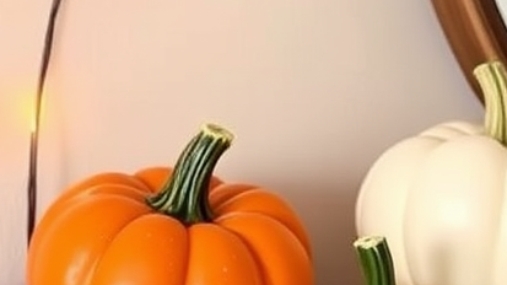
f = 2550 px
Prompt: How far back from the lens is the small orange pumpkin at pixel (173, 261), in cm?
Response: I'd say 112.9 centimetres.

